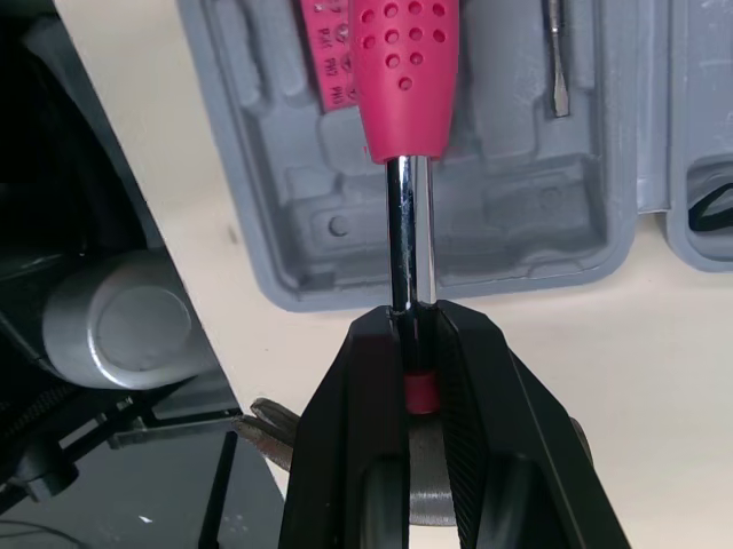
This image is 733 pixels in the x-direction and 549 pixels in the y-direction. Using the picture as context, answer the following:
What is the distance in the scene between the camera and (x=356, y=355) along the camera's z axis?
0.075 m

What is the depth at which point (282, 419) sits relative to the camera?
0.095m

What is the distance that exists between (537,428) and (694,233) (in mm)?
107

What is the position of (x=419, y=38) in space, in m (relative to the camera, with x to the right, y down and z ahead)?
(0.010, -0.046, 0.087)

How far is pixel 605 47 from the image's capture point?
0.117m

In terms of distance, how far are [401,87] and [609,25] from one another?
6.7cm

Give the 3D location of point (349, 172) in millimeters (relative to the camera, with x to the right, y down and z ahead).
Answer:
(-6, -33, 144)

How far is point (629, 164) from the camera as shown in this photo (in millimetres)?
125

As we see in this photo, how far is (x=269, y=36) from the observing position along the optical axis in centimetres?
13.7

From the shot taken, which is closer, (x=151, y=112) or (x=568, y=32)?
(x=568, y=32)

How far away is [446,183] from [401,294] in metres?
0.063

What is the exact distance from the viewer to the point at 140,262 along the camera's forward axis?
28.5 centimetres

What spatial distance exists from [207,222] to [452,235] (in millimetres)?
99

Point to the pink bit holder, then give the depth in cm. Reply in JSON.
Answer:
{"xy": [324, 56], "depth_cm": 13.2}

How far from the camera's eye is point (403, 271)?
0.305ft

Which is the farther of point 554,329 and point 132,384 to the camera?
point 132,384

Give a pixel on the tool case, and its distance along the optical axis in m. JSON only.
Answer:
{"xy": [515, 193], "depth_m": 0.141}

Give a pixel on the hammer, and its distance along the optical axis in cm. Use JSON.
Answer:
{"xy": [403, 70], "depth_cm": 8.7}

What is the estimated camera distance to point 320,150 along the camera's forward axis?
14.9cm

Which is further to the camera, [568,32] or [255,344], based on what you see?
[255,344]
